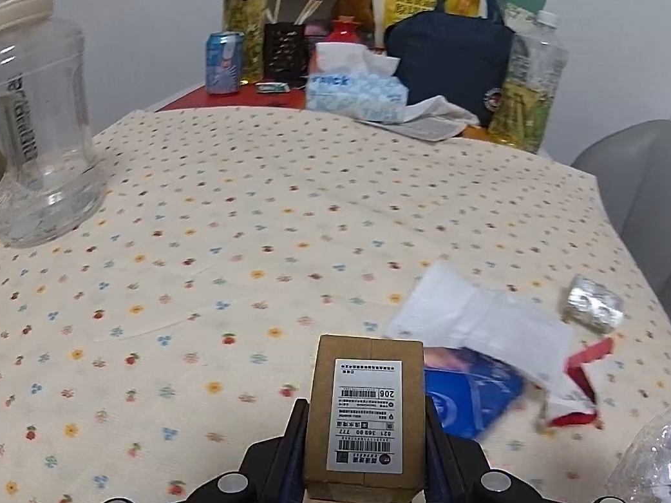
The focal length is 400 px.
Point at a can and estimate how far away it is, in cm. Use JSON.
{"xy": [223, 55], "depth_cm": 53.6}
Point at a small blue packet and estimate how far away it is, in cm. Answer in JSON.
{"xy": [470, 386], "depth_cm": 18.0}
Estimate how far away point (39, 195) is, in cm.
23.4
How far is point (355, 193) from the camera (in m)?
0.350
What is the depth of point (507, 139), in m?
0.548
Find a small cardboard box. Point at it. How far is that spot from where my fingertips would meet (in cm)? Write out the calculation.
Where the fingertips would meet: at (360, 412), depth ≈ 13.1 cm
Small cardboard box: at (366, 418), depth ≈ 10.3 cm
Forward = object depth - fingertip depth = 10.3 - 13.1 = -2.8 cm
Right of the fingertips ≈ 0.2 cm
Down from the fingertips ≈ -0.6 cm
Distance = √(forward² + right² + down²) = √((-2.8)² + 0.2² + (-0.6)²) = 2.9 cm
